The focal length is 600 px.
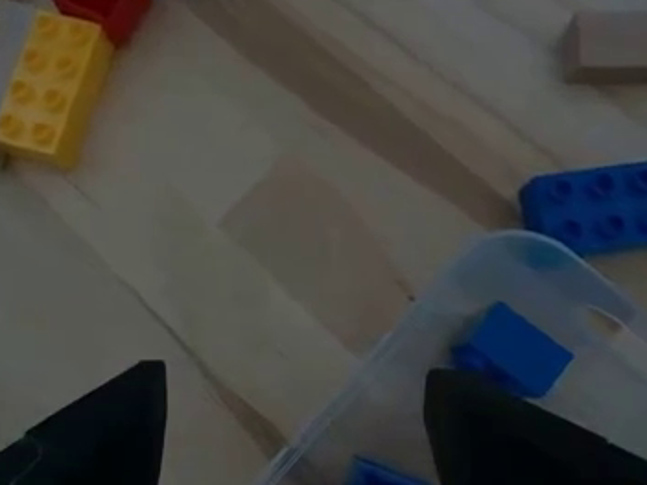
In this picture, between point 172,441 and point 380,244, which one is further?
point 380,244

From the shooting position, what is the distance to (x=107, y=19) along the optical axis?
257 millimetres

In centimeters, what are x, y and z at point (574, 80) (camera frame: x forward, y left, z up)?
(27.8, -10.6, 6.9)

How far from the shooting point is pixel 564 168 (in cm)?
27.2

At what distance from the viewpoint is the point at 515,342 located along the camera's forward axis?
0.22 m

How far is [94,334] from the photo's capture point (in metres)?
0.25

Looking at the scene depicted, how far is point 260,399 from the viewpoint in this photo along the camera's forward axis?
244 mm

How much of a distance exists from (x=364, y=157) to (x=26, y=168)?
15.4cm

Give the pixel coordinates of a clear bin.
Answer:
(491,297)

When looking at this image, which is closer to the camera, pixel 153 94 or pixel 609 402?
pixel 609 402

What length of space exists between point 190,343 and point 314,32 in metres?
0.15

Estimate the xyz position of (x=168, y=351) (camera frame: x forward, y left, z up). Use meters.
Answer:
(0.248, 0.066, -0.046)

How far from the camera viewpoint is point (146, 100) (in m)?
0.27

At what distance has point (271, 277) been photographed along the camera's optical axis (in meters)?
0.26

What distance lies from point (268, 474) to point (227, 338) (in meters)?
0.06

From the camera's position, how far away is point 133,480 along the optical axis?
0.08 m

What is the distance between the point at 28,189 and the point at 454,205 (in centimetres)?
19.1
